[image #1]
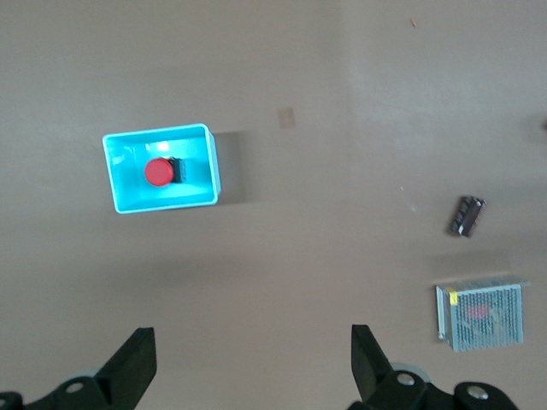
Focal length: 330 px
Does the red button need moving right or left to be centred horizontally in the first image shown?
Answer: right
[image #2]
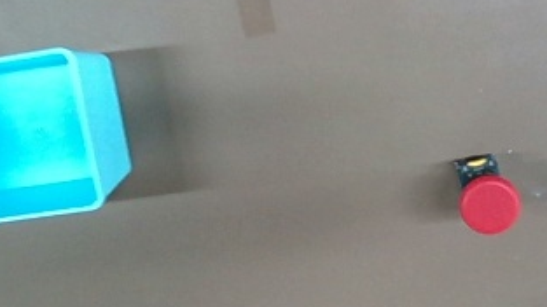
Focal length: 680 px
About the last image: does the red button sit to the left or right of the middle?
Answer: right
